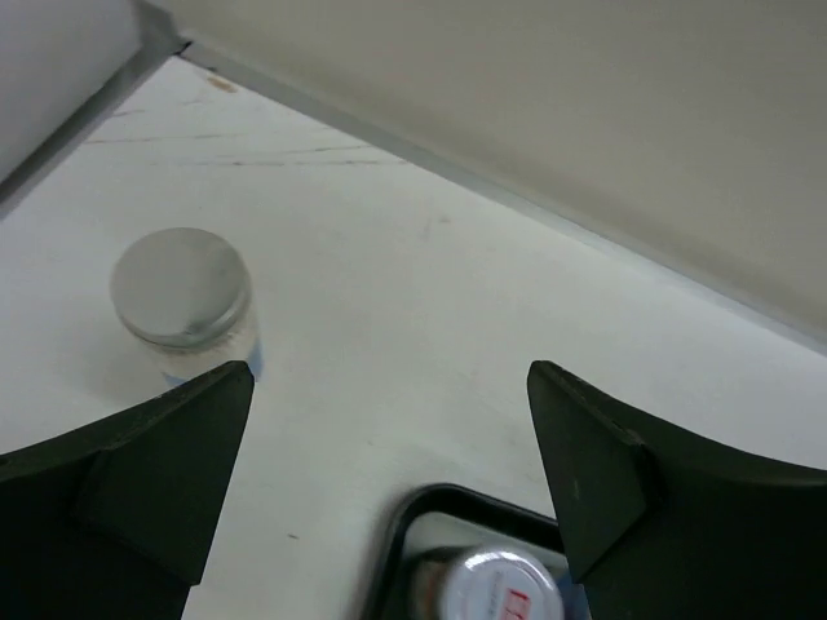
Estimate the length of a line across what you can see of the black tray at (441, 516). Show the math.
Physical size ≈ 11.7 cm
Opposite edges: (377, 562), (546, 517)
Apparent size = √((546 − 377)² + (562 − 517)²) = 175 px
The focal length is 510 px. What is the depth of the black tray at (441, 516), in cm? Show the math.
Distance = focal length × physical size ÷ apparent size = 510 × 11.7 ÷ 175 = 34.1 cm
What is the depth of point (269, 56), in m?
0.487
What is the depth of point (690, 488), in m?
0.067
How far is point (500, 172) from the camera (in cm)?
49.3
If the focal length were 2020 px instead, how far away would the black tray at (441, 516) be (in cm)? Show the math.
Distance = focal length × physical size ÷ apparent size = 2020 × 11.7 ÷ 175 = 135.1 cm
